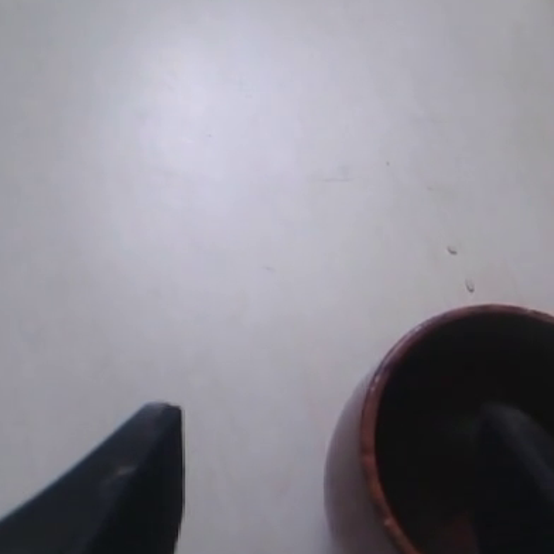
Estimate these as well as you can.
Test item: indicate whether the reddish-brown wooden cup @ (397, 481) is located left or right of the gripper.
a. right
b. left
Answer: a.
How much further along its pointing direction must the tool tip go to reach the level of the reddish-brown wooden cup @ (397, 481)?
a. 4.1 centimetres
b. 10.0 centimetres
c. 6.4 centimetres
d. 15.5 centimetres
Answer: c.
